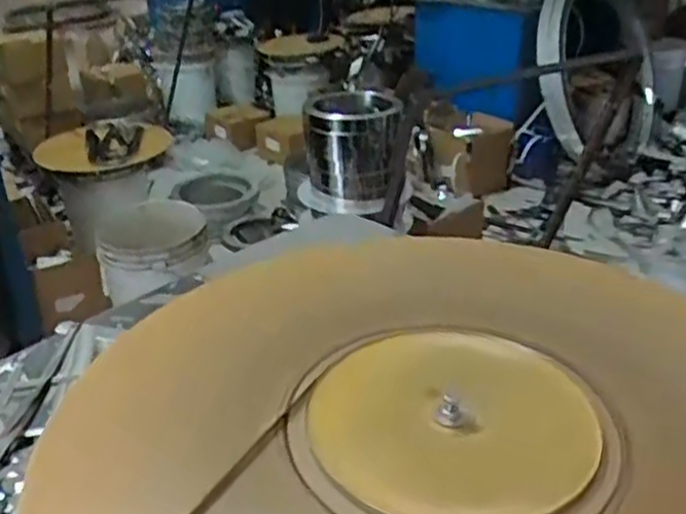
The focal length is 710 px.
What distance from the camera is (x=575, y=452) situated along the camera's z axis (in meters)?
0.694

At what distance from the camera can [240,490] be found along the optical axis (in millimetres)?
730

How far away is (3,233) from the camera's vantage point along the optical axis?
1932 mm

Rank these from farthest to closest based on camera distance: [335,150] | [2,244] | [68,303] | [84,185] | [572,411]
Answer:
1. [84,185]
2. [68,303]
3. [2,244]
4. [335,150]
5. [572,411]

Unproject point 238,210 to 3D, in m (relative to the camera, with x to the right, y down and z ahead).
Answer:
(-0.426, -0.190, 2.905)

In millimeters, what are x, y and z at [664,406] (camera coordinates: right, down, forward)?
(471, 219, 1045)

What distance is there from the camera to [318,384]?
76.6cm

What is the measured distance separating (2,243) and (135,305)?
1106mm

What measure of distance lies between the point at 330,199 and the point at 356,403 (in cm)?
112.5

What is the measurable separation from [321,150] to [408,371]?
3.552ft

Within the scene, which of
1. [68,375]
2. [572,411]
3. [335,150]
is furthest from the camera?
[335,150]

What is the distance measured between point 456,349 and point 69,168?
2183mm

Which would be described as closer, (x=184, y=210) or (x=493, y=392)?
(x=493, y=392)

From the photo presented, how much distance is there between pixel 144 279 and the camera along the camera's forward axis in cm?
198.7

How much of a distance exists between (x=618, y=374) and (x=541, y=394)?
12.30 inches

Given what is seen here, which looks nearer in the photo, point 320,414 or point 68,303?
point 320,414

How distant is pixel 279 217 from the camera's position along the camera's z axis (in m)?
2.473

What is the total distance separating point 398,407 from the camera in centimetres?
75.3

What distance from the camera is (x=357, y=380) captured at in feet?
2.510

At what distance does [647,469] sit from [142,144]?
2.228 meters

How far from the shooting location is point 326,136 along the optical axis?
1.775 m

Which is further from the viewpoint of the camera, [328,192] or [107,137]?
[107,137]

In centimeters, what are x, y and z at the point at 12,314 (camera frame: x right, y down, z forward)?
(-94.8, 16.4, 205.2)
